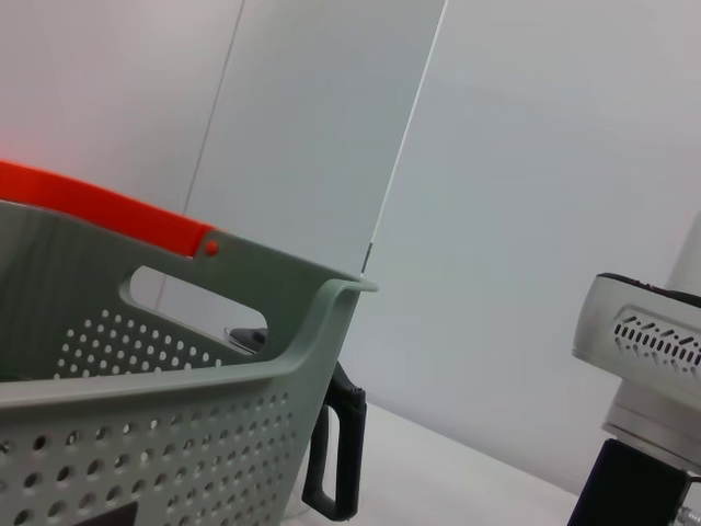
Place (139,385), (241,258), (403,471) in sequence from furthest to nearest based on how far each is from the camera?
(403,471)
(241,258)
(139,385)

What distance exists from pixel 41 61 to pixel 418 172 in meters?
0.540

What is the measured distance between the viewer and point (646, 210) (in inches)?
30.71

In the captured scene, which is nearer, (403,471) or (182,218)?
(182,218)

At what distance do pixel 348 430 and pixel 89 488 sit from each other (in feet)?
0.931

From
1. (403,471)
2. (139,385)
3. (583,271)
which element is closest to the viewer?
(139,385)

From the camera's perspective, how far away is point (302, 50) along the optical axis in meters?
0.736

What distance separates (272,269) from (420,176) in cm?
55.0

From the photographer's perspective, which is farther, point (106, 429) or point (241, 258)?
point (241, 258)

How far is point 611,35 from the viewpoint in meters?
0.808

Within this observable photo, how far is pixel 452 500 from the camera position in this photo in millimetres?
635

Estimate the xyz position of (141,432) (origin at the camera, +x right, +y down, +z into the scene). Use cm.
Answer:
(-6.1, 5.0, 20.5)

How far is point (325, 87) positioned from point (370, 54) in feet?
0.281

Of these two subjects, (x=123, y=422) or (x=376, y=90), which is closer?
(x=123, y=422)

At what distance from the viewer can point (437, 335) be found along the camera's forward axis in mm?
873

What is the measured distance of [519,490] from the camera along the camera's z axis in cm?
72.3

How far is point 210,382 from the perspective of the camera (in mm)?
215

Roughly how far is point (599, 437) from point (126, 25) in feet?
2.165

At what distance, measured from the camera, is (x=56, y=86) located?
1.538ft

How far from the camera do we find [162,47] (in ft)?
1.831

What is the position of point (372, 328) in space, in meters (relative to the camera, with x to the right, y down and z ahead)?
(0.040, 0.083, 0.912)

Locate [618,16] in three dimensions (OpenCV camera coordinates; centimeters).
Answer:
(32.9, -30.0, 80.7)

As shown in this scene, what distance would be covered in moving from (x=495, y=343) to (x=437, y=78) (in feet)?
1.177
